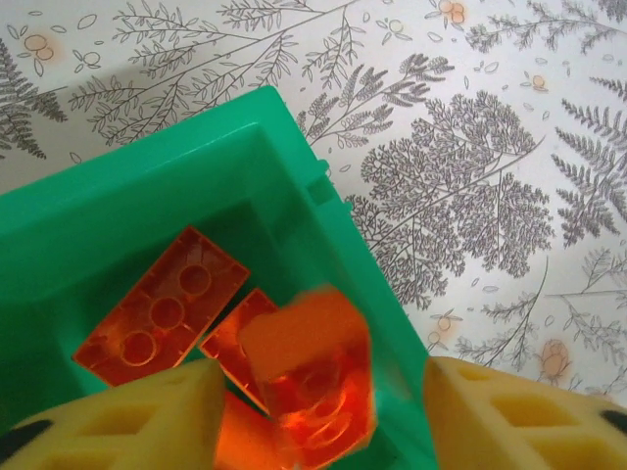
the green bin located at (119, 196) depth value = 10.2 cm
3D distance between the point at (15, 210) and the green bin located at (119, 196) = 2.3 cm
range to the point at (266, 451) = 13.7 cm
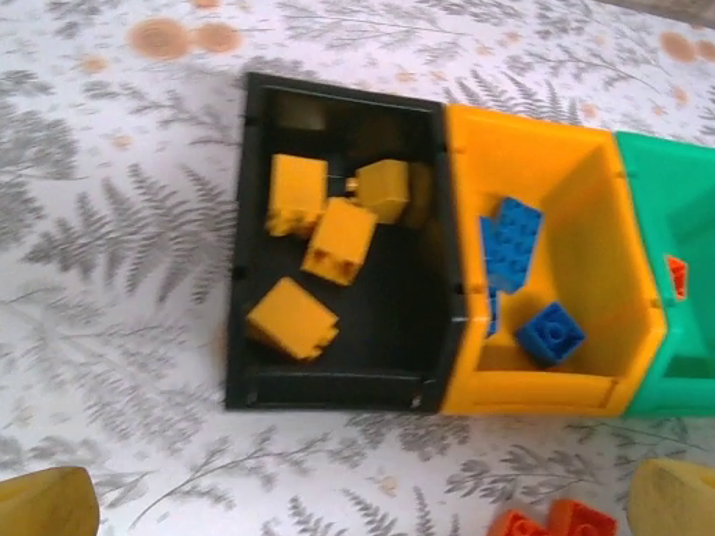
the yellow-orange bin located at (554, 390) depth value = 31.1 cm
3D distance between the yellow-orange bin located at (554, 390) and the point at (53, 119) = 35.7 cm
range to the point at (706, 255) = 40.9 cm
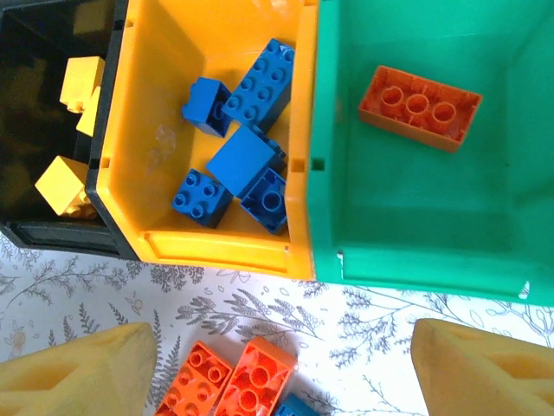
the green bin located at (415, 199) depth value = 21.5 cm
3D distance between the black bin located at (61, 235) and the yellow-orange bin located at (217, 247) = 13.1 cm
range to the point at (499, 209) = 20.2 cm
